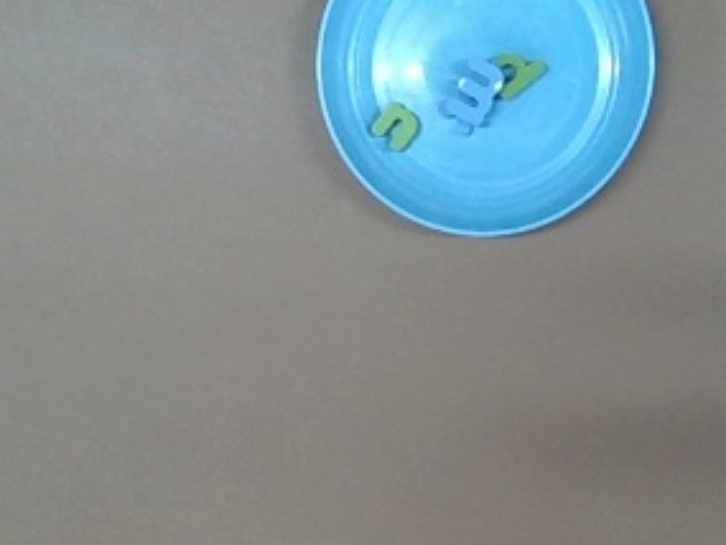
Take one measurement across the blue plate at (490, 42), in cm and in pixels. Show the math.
Real span ≈ 20.0 cm
Opposite edges: (317, 63), (653, 63)
Span in pixels = 653 - 317 = 336 px
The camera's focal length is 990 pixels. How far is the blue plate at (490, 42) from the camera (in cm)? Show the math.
Depth = focal length · real span / span in pixels = 990 · 20.0 / 336 = 58.9 cm
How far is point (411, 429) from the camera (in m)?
0.650
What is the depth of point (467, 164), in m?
0.614
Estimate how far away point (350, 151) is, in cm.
60.0
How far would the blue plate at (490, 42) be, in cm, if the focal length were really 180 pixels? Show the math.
Depth = focal length · real span / span in pixels = 180 · 20.0 / 336 = 10.7 cm
